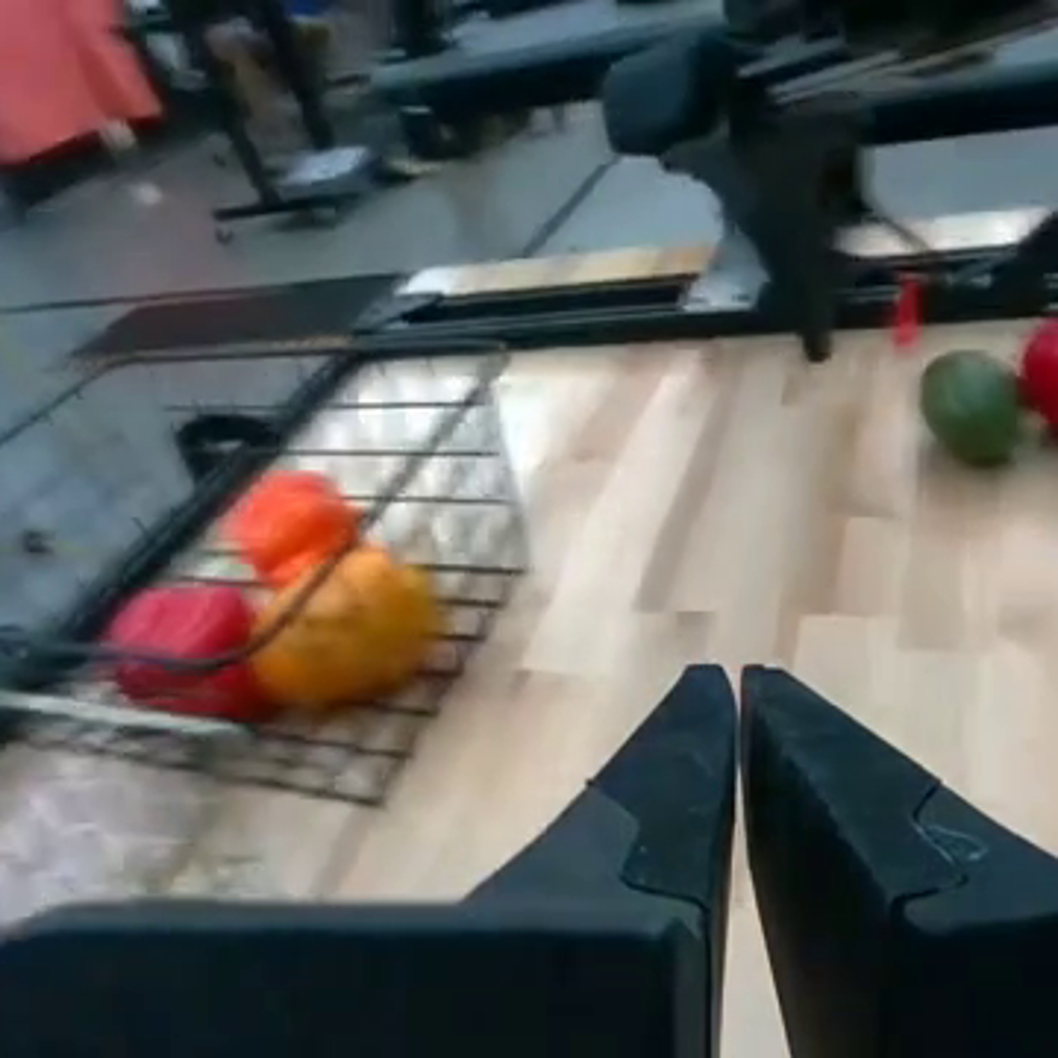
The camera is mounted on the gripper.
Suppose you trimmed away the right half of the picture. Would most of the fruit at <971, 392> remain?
no

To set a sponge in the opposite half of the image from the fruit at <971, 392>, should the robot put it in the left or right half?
left

